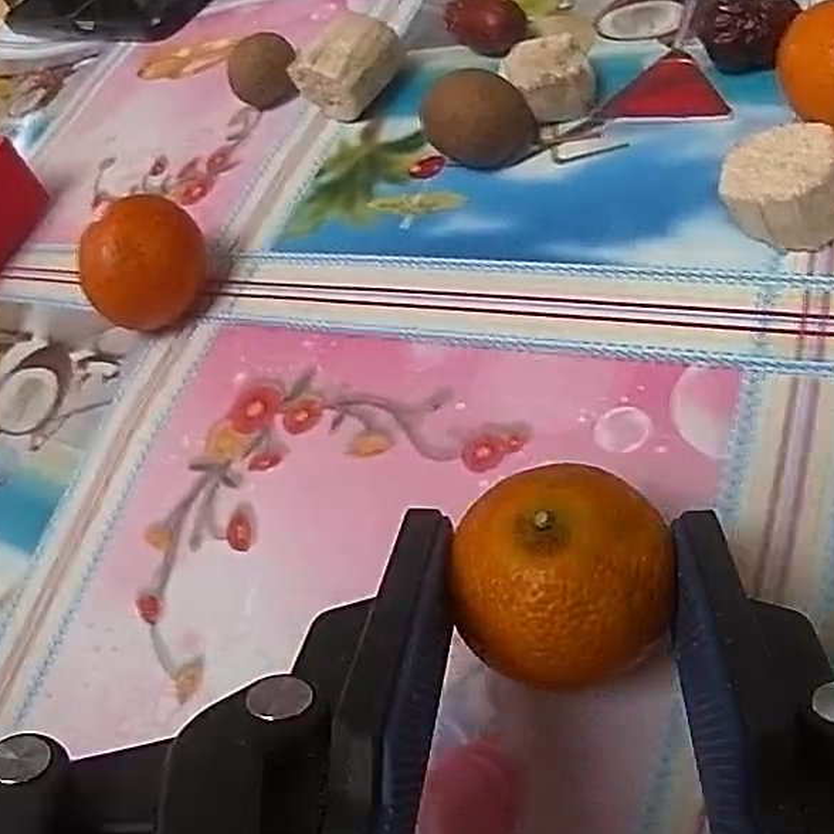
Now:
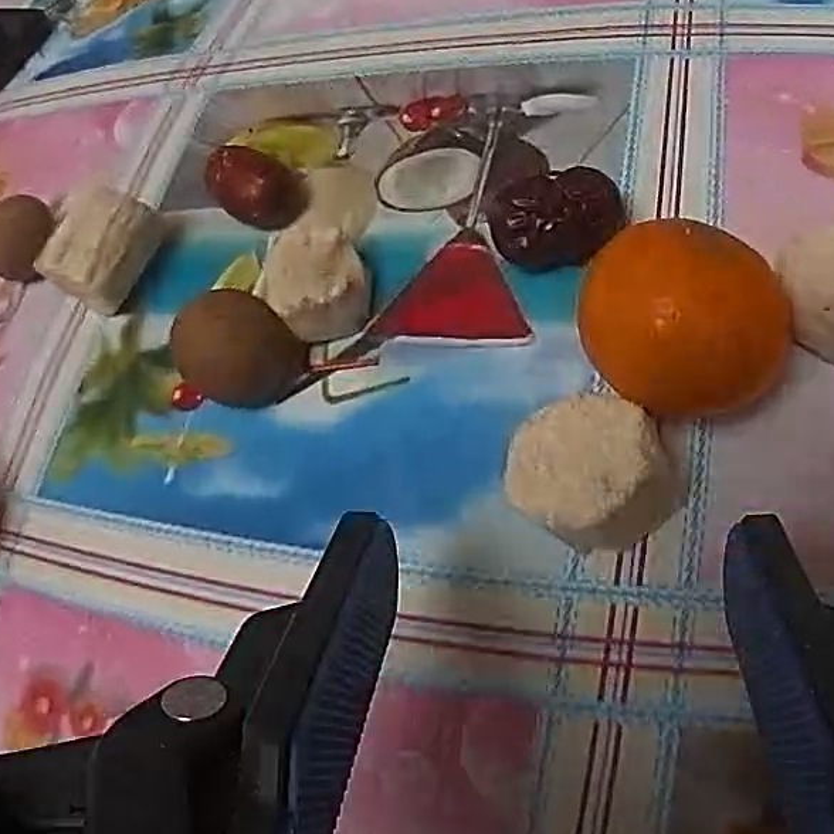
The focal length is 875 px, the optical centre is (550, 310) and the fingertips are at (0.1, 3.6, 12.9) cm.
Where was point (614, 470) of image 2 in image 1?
[812, 162]
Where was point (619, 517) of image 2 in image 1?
[817, 196]
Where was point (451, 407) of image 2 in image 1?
[666, 164]
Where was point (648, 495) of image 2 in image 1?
out of view
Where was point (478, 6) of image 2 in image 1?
out of view
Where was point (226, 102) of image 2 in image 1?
out of view
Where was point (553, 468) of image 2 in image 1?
[760, 168]
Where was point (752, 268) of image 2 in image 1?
out of view
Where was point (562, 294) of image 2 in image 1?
[757, 85]
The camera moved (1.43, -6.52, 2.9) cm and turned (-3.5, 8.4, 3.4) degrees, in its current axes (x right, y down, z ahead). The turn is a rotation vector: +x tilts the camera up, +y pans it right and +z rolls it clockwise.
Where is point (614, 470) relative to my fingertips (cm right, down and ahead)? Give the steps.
Same point in image 1: (812, 162)
Lens distortion: small
With the camera's turn undone = (812, 162) rotated by (3.5, -8.4, -3.4) degrees = (669, 101)
Shift in y = 101 − 470 = -369 px
Pixels from centre = 101 − 310 = -209 px
Depth = (focal length × move down − pixels from centre × move ahead) ÷ shift = (875 × (-6.52) − (-209) × 2.9) ÷ (-369) = (-5705 − (-606.1)) ÷ (-369) = -5098.9 ÷ (-369) = 13.8 cm
Right of the camera = (x − centre x) × depth ÷ focal length = (614 − 550) × 13.8 ÷ 875 = 1.0 cm
Down from the camera = (y − centre y) × depth ÷ focal length = (470 − 310) × 13.8 ÷ 875 = 2.5 cm
Offset = (right, down, depth) − fingertips = (1.0, 2.5, 13.8) − (0.1, 3.6, 12.9) = (0.9, -1.1, 0.9) cm
Between the fingers? maybe
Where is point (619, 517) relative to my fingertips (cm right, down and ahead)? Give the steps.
Same point in image 1: (817, 196)
Lens distortion: small
With the camera's turn undone = (817, 196) rotated by (3.5, -8.4, -3.4) degrees = (675, 134)
Shift in y = 134 − 517 = -383 px
Pixels from centre = 134 − 310 = -176 px
Depth = (focal length × move down − pixels from centre × move ahead) ÷ shift = (875 × (-6.52) − (-176) × 2.9) ÷ (-383) = (-5705 − (-510.4)) ÷ (-383) = -5194.6 ÷ (-383) = 13.6 cm
Right of the camera = (x − centre x) × depth ÷ focal length = (619 − 550) × 13.6 ÷ 875 = 1.1 cm
Down from the camera = (y − centre y) × depth ÷ focal length = (517 − 310) × 13.6 ÷ 875 = 3.2 cm
Offset = (right, down, depth) − fingertips = (1.1, 3.2, 13.6) − (0.1, 3.6, 12.9) = (1.0, -0.4, 0.7) cm
Between the fingers? maybe
